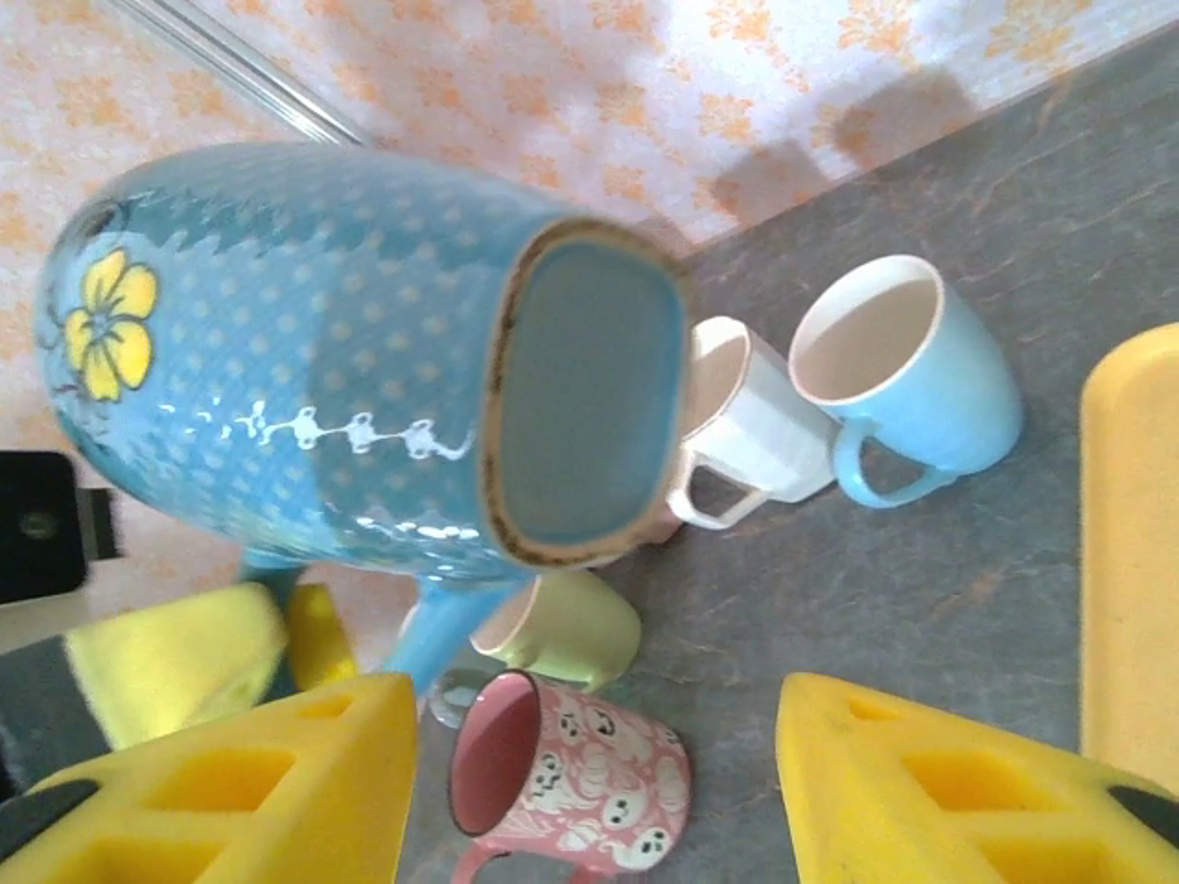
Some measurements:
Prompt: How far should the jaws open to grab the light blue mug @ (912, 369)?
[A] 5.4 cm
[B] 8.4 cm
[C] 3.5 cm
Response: [B] 8.4 cm

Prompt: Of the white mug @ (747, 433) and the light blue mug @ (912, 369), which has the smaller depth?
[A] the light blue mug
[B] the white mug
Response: [A] the light blue mug

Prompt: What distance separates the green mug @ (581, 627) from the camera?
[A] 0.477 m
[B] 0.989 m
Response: [A] 0.477 m

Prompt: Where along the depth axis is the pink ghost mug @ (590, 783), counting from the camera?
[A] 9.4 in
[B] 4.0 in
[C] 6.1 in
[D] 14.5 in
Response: [D] 14.5 in

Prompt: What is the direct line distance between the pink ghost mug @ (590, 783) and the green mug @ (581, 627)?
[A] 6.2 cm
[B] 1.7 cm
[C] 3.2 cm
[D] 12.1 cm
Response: [D] 12.1 cm

